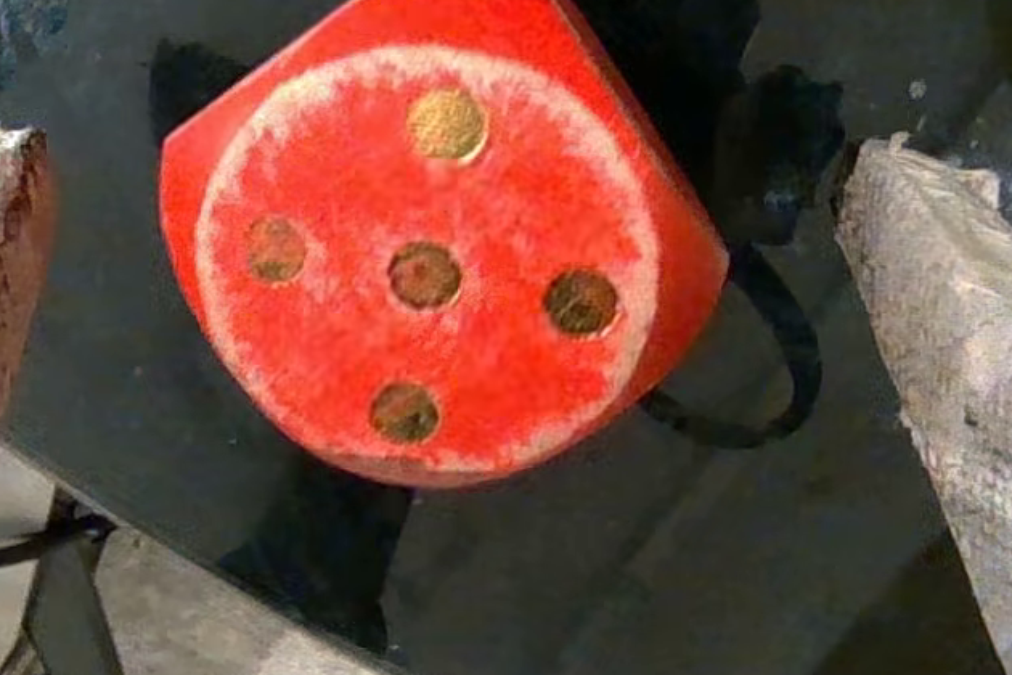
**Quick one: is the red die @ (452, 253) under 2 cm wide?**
no

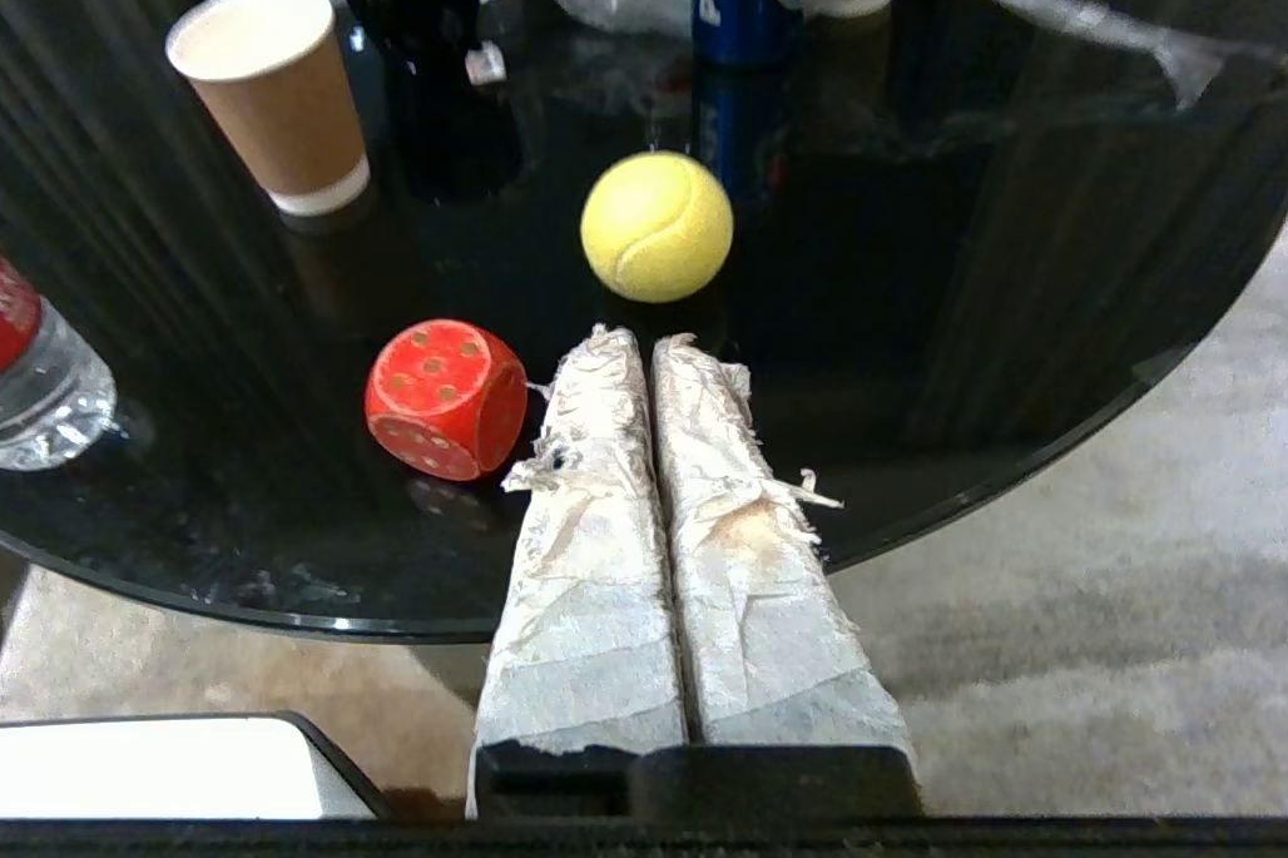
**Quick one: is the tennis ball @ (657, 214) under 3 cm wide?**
no

